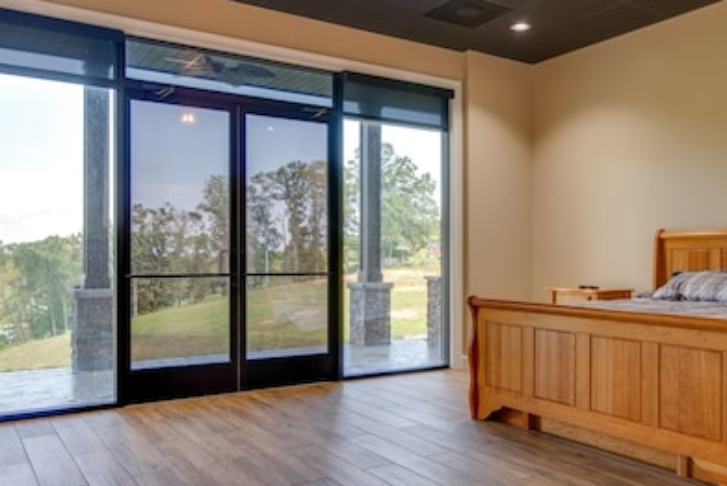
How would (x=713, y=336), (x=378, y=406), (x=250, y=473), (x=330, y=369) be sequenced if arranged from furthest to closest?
1. (x=330, y=369)
2. (x=378, y=406)
3. (x=250, y=473)
4. (x=713, y=336)

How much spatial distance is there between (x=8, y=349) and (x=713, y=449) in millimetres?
4509

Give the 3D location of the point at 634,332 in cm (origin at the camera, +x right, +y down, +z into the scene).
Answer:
(139, 46, 327)

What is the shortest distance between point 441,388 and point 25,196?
335 cm

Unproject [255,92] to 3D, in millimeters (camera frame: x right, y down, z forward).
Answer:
(-854, -1220, 5610)

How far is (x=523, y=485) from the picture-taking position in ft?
10.1

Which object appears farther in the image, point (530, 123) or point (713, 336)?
point (530, 123)

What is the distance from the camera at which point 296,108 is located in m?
5.76

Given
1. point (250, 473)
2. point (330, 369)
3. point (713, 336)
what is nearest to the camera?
point (713, 336)

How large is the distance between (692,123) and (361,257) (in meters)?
3.03

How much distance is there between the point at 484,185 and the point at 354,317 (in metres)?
1.81

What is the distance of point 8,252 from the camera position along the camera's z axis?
15.9ft

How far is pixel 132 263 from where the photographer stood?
201 inches

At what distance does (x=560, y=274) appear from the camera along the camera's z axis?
6375 mm

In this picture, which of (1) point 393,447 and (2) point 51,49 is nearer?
(1) point 393,447

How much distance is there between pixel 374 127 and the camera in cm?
617

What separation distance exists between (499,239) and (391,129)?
1.51 metres

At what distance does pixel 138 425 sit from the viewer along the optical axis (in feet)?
14.6

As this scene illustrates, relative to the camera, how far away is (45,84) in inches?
194

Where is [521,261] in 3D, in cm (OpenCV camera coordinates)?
(162, 19, 666)

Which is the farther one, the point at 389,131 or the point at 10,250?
the point at 389,131

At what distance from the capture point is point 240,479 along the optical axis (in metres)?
3.32

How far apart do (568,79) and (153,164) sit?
387 centimetres
